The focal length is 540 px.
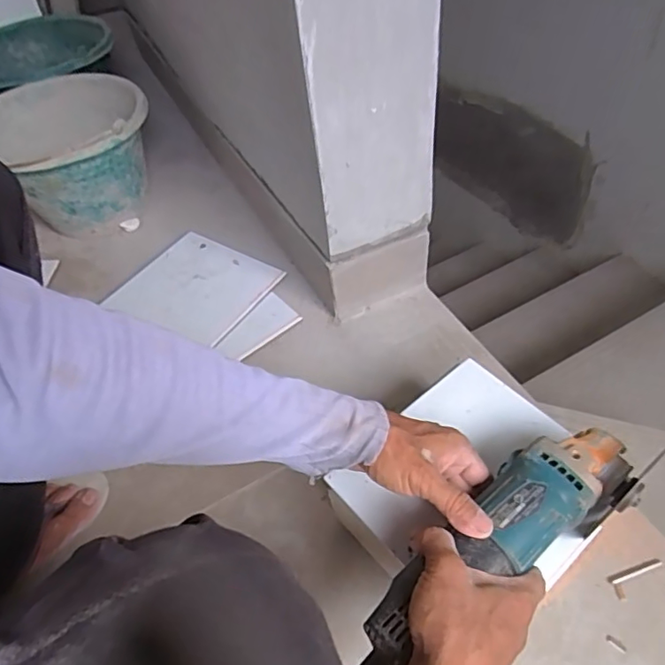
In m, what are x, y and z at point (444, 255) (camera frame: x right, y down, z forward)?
(0.451, -0.307, 2.151)

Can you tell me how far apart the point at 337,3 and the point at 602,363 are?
0.851 metres

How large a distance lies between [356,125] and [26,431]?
407 mm

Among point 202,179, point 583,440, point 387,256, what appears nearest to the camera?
point 583,440

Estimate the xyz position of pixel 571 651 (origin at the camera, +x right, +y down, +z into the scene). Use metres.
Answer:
(0.216, 0.287, 0.463)

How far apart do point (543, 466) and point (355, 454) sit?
5.65 inches

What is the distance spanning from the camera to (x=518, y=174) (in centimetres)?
174.7

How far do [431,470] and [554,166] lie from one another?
1472mm

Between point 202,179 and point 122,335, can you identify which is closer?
point 122,335

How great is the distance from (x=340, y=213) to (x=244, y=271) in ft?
0.799

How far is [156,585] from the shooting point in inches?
6.70

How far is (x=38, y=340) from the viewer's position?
317mm

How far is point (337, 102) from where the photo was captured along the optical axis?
1.758 ft

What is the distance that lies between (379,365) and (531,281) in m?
0.983

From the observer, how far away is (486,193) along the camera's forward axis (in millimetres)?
1909

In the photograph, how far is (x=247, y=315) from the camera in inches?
30.44

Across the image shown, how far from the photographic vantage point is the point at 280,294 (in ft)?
2.597

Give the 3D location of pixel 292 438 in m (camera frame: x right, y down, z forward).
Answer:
(-0.027, 0.074, 0.381)

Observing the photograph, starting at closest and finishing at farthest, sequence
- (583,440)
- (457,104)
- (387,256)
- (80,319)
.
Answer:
(80,319) < (583,440) < (387,256) < (457,104)

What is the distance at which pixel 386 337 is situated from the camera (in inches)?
28.75

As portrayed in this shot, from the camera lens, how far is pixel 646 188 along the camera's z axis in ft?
4.749

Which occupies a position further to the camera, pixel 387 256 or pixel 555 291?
pixel 555 291

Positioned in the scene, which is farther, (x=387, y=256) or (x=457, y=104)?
(x=457, y=104)
